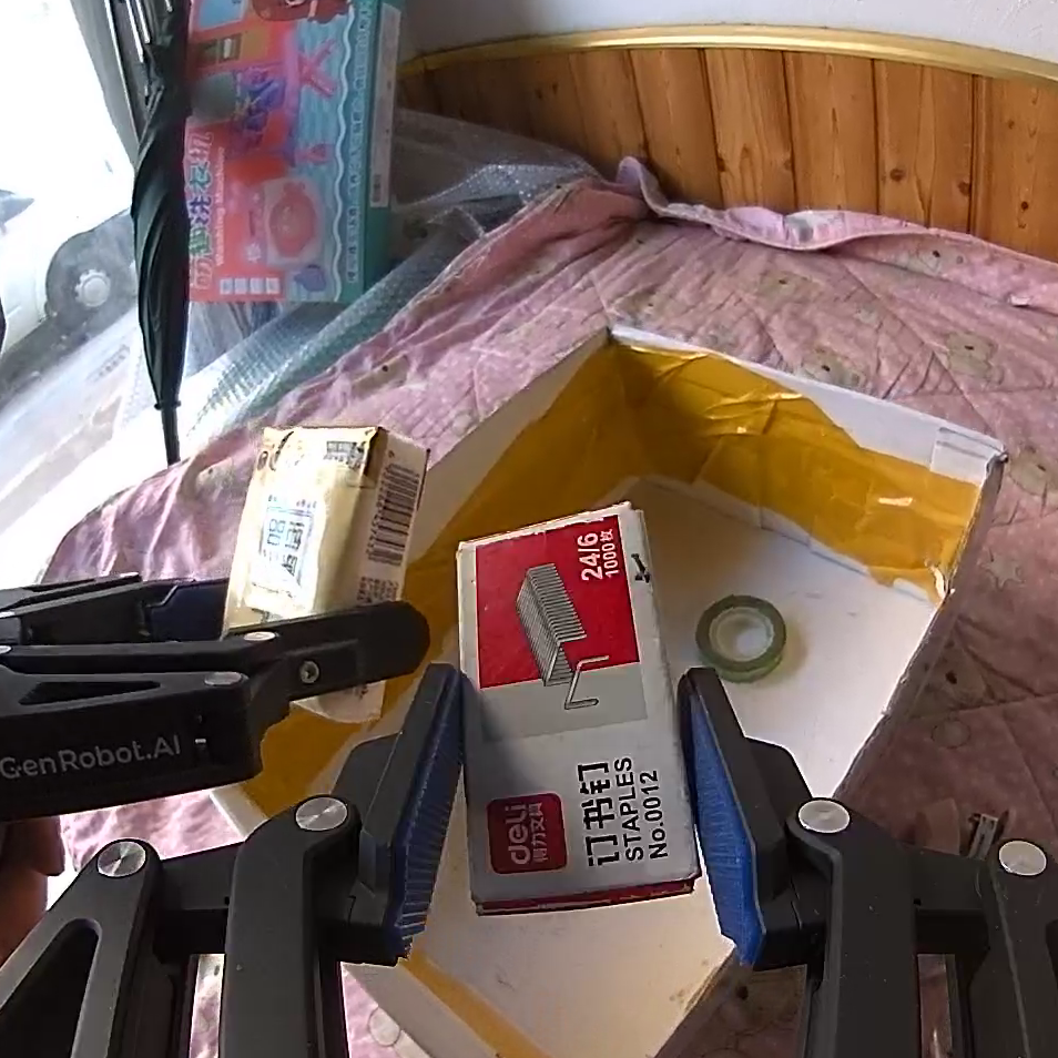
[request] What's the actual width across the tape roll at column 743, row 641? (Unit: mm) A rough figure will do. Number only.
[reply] 48
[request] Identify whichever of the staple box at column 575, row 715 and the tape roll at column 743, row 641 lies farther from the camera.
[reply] tape roll
